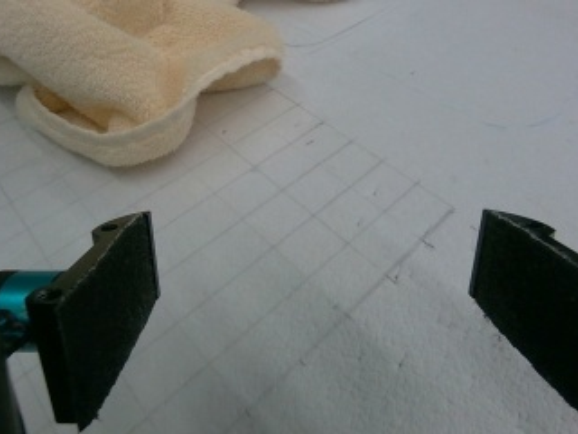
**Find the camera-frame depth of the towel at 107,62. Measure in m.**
0.179 m

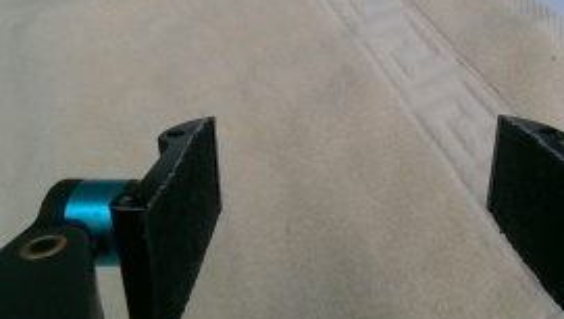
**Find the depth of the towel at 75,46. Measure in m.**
0.241 m

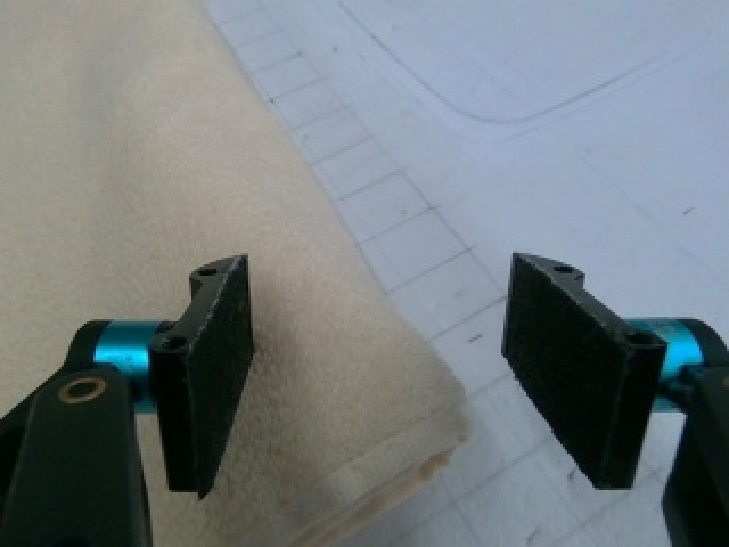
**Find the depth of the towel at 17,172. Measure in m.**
0.170 m

